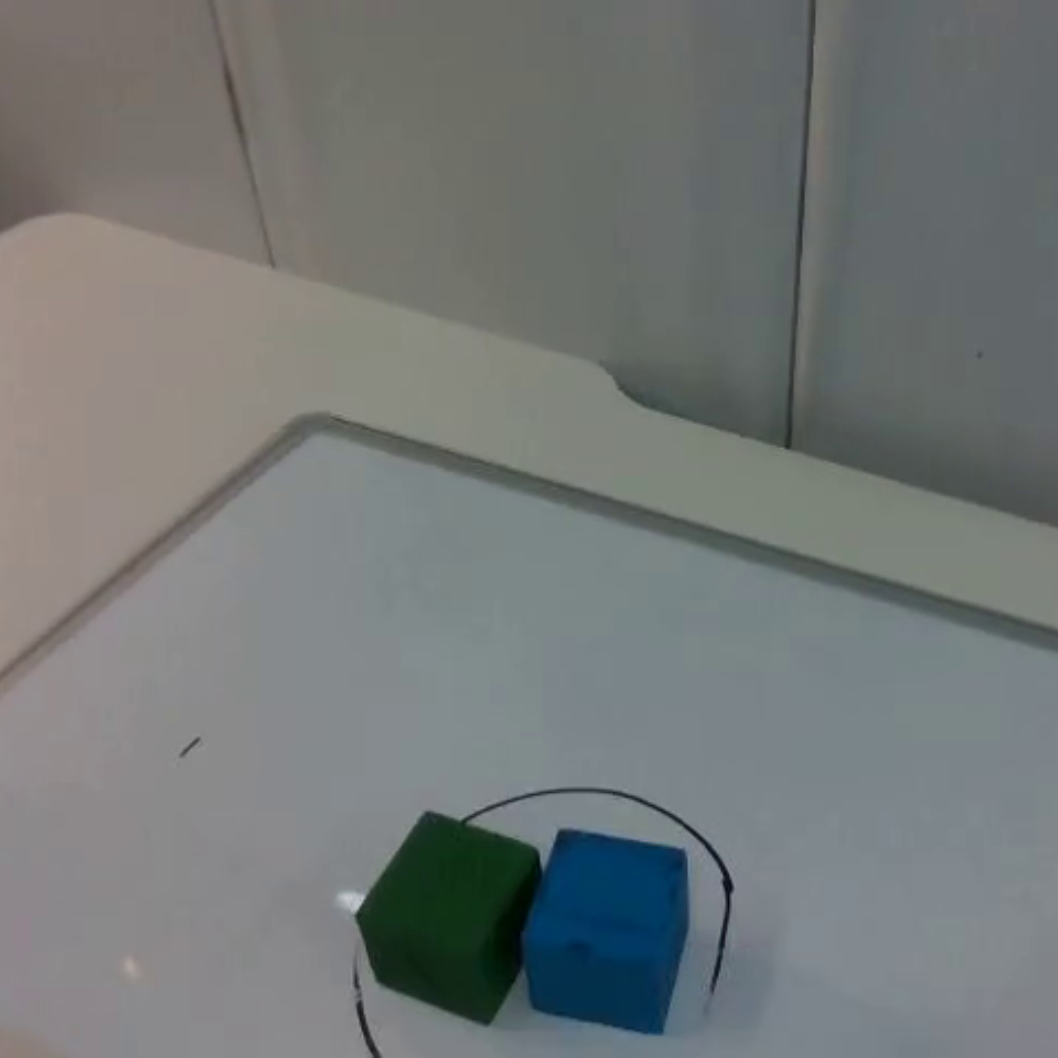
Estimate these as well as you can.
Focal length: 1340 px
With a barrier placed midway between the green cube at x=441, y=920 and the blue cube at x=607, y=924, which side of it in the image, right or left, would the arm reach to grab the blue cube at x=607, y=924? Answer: right
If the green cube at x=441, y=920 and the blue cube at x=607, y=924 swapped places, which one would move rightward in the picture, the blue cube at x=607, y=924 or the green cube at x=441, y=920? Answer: the green cube
